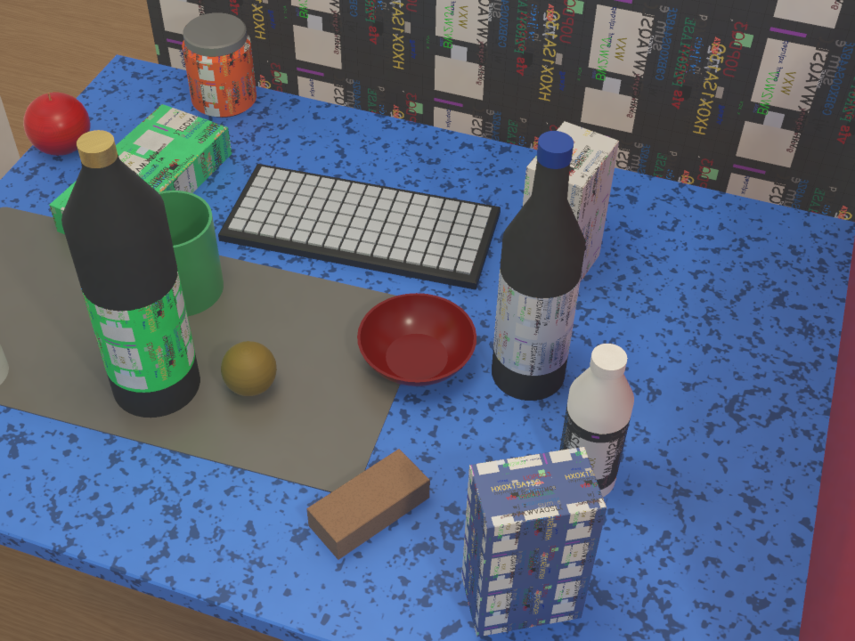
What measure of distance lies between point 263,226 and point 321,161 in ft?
0.48

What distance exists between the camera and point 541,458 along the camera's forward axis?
896mm

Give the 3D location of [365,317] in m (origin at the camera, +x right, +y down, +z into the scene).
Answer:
(-0.064, -0.003, 1.180)

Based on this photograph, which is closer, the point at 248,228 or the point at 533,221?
the point at 533,221

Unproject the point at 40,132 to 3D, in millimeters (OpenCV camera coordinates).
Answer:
(-460, -224, 1359)

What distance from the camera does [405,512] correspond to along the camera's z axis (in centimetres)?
106.1

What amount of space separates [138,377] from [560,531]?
0.44 metres

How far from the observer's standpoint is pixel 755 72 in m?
1.38

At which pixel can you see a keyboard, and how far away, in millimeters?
[362,225], 1305 millimeters

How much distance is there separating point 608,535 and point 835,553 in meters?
0.21

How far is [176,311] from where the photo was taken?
1.06 m

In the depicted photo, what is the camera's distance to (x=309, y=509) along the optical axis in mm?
1030

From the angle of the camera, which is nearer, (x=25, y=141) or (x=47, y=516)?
(x=47, y=516)

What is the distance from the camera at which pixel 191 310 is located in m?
1.22

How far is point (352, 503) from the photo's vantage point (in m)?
1.03

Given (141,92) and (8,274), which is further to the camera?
(141,92)

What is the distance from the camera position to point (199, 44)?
1.39 meters

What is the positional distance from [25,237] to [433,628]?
2.199 ft
